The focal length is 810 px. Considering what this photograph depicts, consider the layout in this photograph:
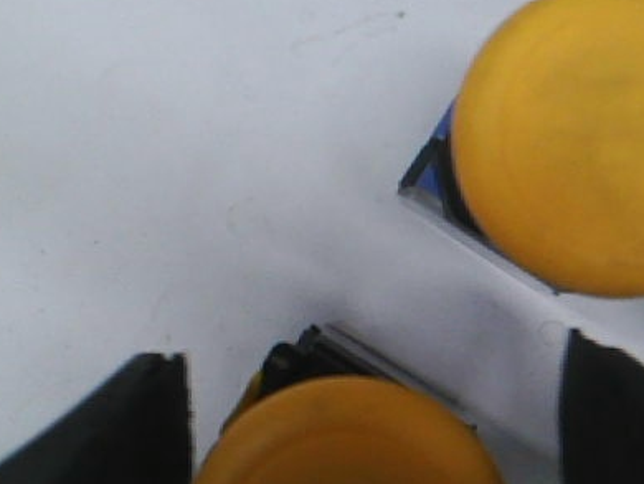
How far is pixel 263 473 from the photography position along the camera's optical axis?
0.093 meters

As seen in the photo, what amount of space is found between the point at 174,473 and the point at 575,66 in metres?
0.075

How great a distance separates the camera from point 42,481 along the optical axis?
84 mm

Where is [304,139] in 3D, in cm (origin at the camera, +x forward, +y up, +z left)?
(17.0, 2.2, 0.4)

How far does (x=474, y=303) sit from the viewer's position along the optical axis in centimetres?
16.7

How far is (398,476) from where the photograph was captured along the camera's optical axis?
0.092 meters

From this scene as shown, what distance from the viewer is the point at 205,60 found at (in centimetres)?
17.2

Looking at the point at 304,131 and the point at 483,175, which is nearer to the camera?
the point at 483,175

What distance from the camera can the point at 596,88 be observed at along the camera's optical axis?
0.303 feet

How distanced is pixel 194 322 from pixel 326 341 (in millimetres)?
28

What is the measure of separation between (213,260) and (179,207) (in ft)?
0.043

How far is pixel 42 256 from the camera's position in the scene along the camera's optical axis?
17.2 cm

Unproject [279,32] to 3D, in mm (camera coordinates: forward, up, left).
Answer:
(171, 44, 9)

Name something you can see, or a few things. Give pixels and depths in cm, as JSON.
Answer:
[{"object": "white desk", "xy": [109, 137], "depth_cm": 17.2}]

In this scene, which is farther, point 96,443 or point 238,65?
point 238,65

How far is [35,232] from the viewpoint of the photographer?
0.564 ft

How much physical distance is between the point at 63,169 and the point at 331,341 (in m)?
0.066
